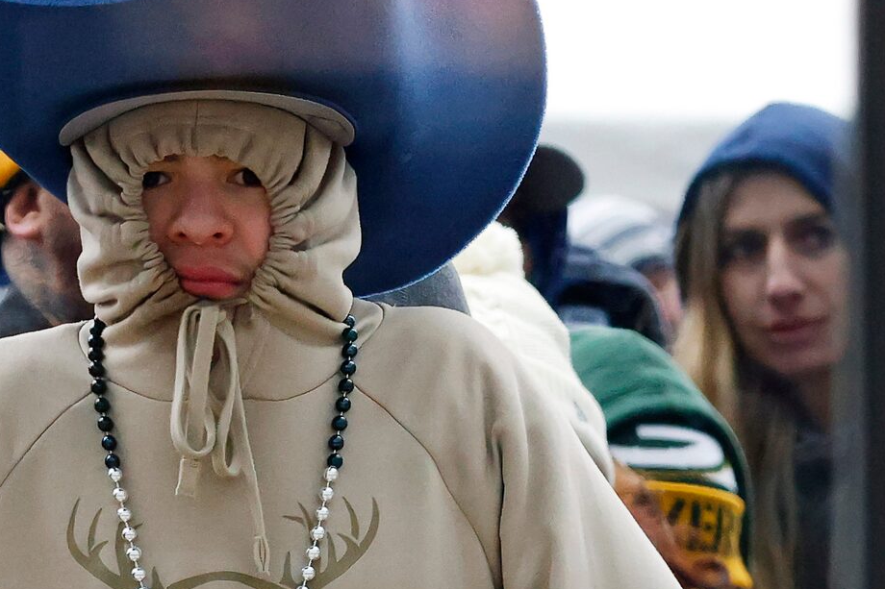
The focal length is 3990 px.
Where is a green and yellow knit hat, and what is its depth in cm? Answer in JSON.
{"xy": [671, 445], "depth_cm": 293.4}
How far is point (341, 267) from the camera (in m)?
2.94
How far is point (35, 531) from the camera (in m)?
2.93
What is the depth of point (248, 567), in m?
2.85
